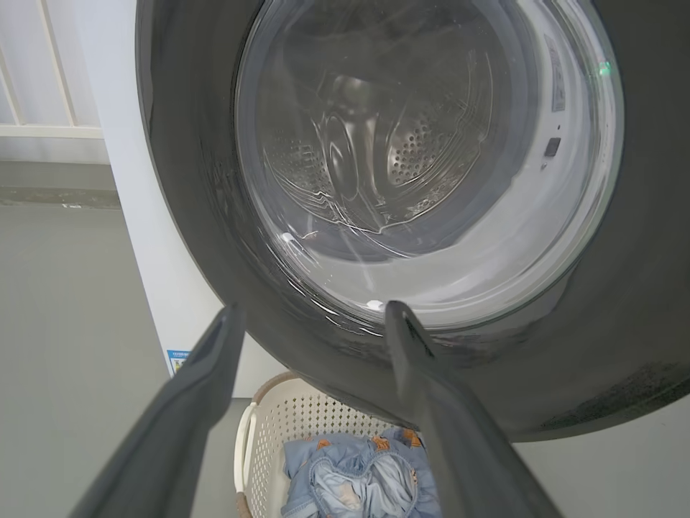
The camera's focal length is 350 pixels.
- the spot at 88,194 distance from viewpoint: 99 cm
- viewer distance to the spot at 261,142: 36 cm
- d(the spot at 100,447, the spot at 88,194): 79 cm
